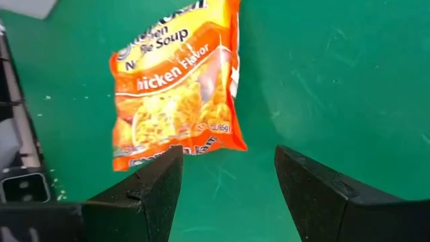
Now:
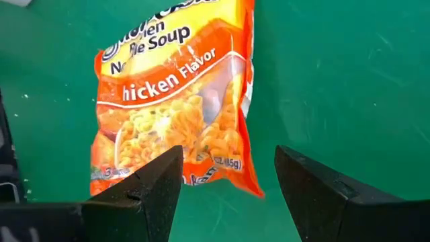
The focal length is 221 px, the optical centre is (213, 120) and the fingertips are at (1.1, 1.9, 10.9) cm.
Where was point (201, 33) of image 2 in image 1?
[196, 34]
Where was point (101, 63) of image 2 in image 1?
[117, 62]
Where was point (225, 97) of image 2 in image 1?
[216, 81]
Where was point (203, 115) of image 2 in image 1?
[201, 96]
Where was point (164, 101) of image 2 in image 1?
[171, 89]
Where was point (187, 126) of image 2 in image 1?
[189, 107]
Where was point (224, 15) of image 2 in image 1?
[214, 19]
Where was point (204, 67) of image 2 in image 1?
[200, 59]
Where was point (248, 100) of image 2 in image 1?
[235, 83]
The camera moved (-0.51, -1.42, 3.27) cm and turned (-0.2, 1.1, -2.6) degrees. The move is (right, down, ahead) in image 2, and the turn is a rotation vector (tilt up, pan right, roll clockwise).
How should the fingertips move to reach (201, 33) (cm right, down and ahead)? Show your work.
Same point in image 1: (196, 34)
Lens distortion: small
Without the rotation = (196, 34) rotated by (0.2, -1.1, 2.6) degrees = (196, 32)
Shift in x = 196 − 201 = -5 px, too small to triangulate
Depth by eye ≈ 11.5 cm
Right of the camera = (x − centre x) × depth ÷ focal length = (201 − 213) × 11.5 ÷ 221 = -0.6 cm
Down from the camera = (y − centre y) × depth ÷ focal length = (33 − 120) × 11.5 ÷ 221 = -4.5 cm
Offset = (right, down, depth) − fingertips = (-0.6, -4.5, 11.5) − (1.1, 1.9, 10.9) = (-1.7, -6.4, 0.6) cm
Between the fingers? no
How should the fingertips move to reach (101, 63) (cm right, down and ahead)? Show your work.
Same point in image 1: (117, 62)
Lens distortion: small, but the point shifts too little to triangulate reliably
Depth by eye ≈ 15.2 cm
Right of the camera = (x − centre x) × depth ÷ focal length = (101 − 213) × 15.2 ÷ 221 = -7.7 cm
Down from the camera = (y − centre y) × depth ÷ focal length = (63 − 120) × 15.2 ÷ 221 = -3.9 cm
Offset = (right, down, depth) − fingertips = (-7.7, -3.9, 15.2) − (1.1, 1.9, 10.9) = (-8.8, -5.8, 4.3) cm
Between the fingers? no
